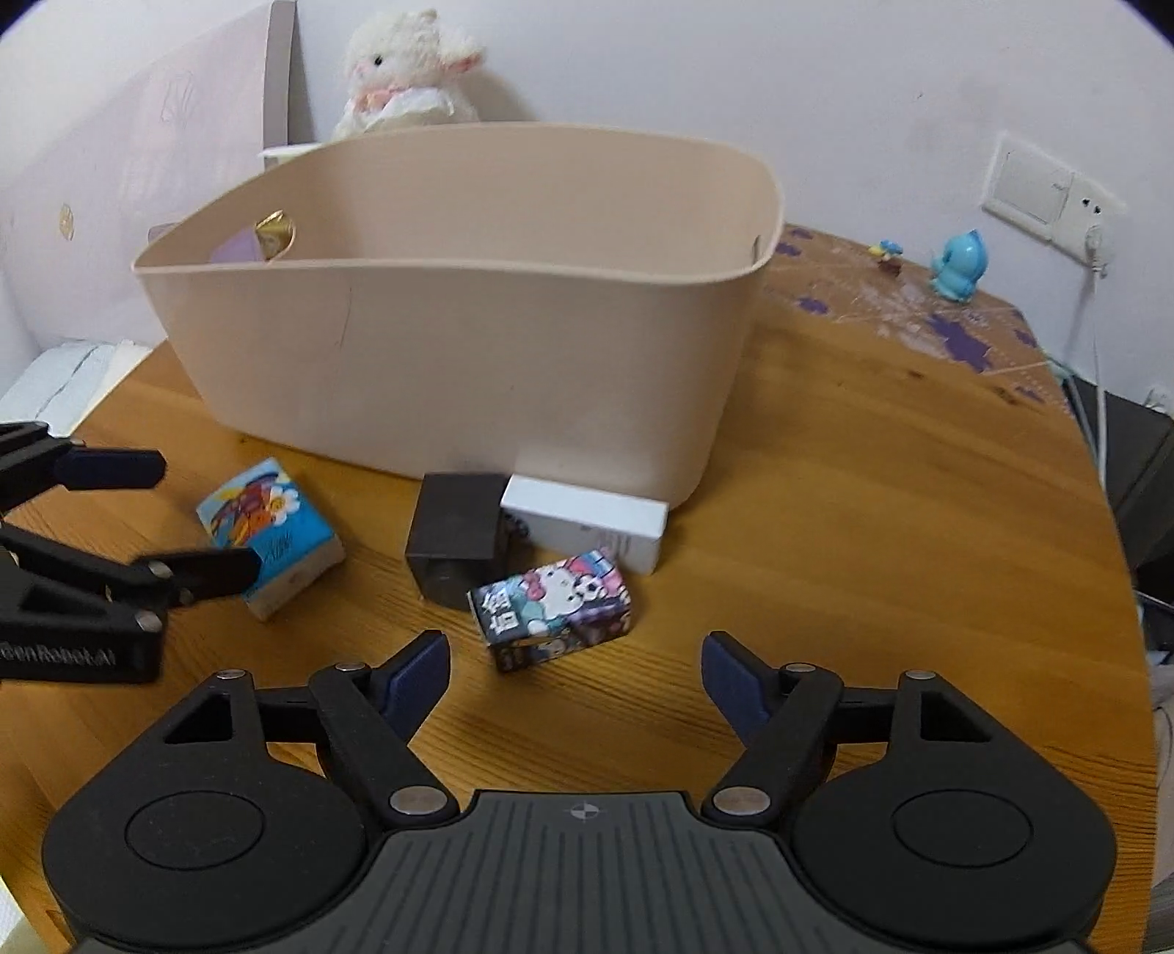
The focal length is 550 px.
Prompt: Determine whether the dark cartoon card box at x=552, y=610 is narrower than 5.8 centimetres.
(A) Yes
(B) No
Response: A

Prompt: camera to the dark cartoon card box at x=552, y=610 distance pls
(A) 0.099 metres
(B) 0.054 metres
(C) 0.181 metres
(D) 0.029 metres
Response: C

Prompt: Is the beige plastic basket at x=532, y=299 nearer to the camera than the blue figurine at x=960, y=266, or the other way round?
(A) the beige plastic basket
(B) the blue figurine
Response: A

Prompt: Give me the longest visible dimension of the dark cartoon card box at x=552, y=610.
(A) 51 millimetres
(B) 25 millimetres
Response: A

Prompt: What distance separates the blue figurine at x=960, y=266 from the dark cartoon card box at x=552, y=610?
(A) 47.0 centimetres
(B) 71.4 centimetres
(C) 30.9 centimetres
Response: A

